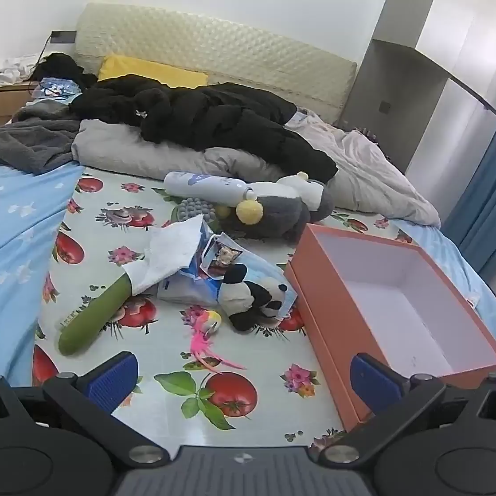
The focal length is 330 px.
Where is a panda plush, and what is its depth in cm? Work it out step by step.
Location: (246, 302)
Endpoints: (220, 288), (277, 314)
Span in the image = sqrt((277 - 220)**2 + (314 - 288)**2) = 63 px
Real span ~ 10.3 cm
Distance = focal length * real span / span in the image = 330 * 10.3 / 63 = 54.0 cm
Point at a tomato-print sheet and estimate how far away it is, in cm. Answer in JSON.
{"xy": [279, 401], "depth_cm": 43.0}
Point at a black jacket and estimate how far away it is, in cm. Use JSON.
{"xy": [229, 115], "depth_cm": 86.7}
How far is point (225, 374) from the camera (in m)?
0.44
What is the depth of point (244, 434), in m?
0.38
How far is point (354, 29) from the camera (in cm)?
172.8
